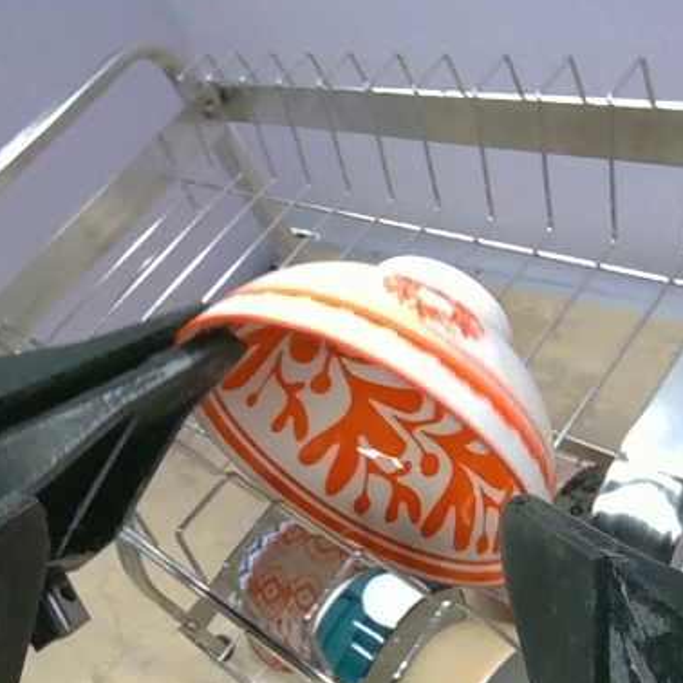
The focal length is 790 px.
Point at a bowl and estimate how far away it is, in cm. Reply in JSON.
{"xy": [376, 414], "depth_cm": 24.2}
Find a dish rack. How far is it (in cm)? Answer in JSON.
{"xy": [573, 190], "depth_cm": 69.1}
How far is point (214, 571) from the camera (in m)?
0.736
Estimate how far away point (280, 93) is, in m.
0.445
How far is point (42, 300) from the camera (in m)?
0.458
